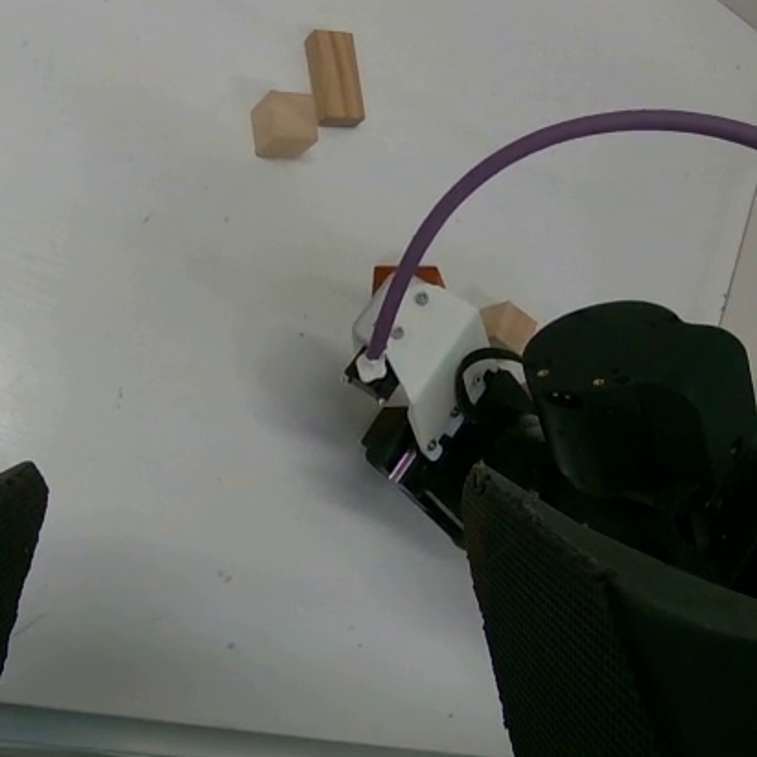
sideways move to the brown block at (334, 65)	4 centimetres to the right.
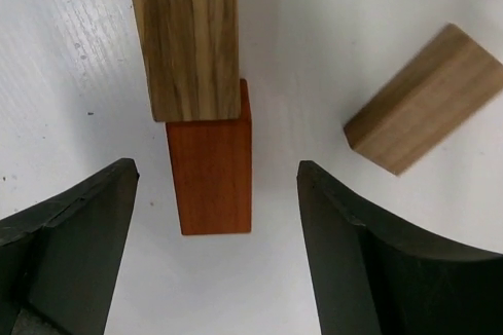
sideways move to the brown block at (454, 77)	9 centimetres to the right.
